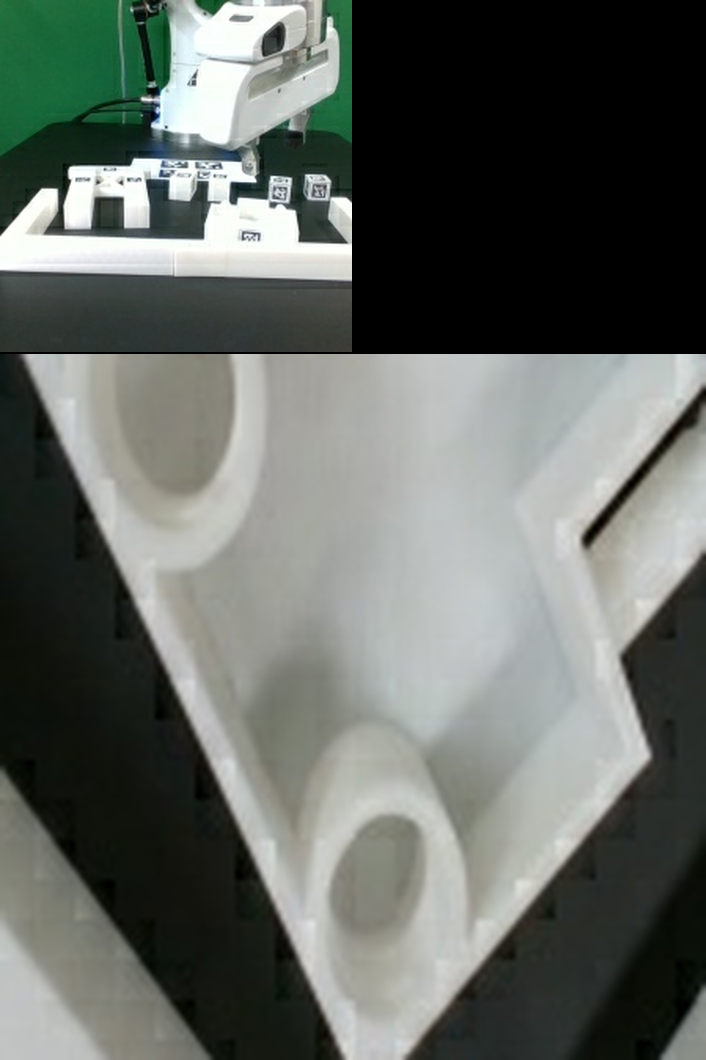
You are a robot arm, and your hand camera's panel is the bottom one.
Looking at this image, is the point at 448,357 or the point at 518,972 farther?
the point at 518,972

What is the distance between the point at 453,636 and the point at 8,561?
9.4cm

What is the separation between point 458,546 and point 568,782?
0.125 feet

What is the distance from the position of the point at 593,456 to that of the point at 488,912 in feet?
0.186

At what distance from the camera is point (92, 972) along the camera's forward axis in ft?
0.539

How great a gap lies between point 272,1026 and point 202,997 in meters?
0.017

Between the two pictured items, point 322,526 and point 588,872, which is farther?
point 588,872

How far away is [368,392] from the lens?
169 millimetres

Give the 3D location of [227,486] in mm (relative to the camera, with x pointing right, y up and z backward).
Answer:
(-22, 22, -142)

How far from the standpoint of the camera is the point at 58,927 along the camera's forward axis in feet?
0.531

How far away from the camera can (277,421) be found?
0.168m

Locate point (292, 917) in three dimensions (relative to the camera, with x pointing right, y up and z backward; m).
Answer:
(-0.012, -0.023, -0.154)

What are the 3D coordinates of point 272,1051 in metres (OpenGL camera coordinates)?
(-0.019, -0.047, -0.190)

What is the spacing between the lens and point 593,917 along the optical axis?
0.645 ft

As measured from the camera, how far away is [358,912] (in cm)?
18.4

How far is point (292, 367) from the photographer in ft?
0.546

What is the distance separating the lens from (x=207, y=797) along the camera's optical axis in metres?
0.179

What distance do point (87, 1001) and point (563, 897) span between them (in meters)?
0.111

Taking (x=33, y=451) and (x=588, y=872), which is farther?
(x=588, y=872)

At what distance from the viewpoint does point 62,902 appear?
0.167 meters

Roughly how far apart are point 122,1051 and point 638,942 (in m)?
0.126
